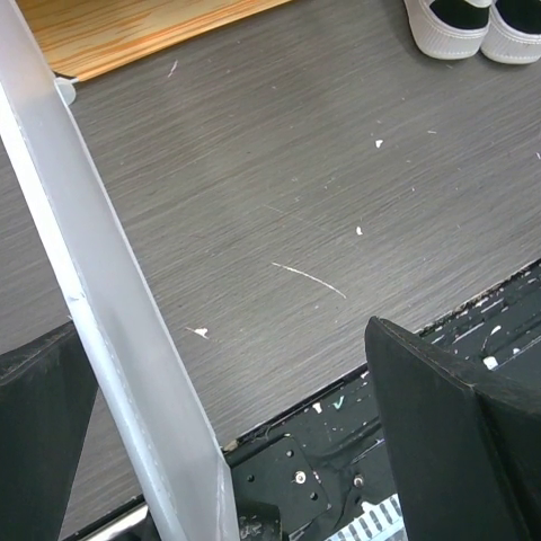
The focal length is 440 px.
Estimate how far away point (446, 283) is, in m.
0.442
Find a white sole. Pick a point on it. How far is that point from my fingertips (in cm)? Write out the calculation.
Where the fingertips would meet: pixel (234, 322), depth ~ 14.9 cm
White sole: pixel (442, 42), depth ~ 48.3 cm
Forward = object depth - fingertip depth = 48.3 - 14.9 = 33.4 cm
Right of the fingertips ~ 22.5 cm
Down from the fingertips ~ -27.2 cm
Total distance = sqrt(forward**2 + right**2 + down**2) = sqrt(33.4**2 + 22.5**2 + (-27.2)**2) = 48.6 cm
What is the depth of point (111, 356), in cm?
10.1
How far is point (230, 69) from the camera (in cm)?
48.9
